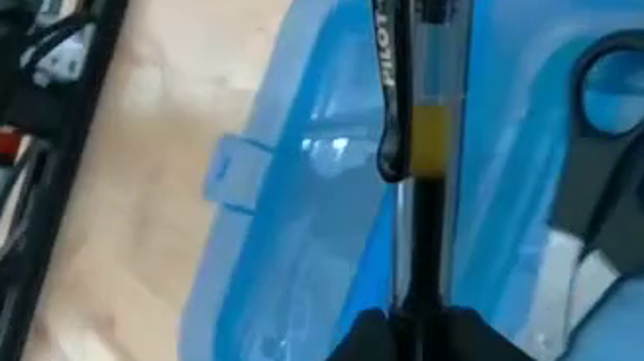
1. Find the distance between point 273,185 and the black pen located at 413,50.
24.4 cm
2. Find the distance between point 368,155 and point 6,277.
39.9 cm
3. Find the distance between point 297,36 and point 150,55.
20.1 cm
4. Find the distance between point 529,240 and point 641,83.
6.2 cm
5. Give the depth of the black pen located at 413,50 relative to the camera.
9.0 cm
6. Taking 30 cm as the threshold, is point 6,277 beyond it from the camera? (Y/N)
Y
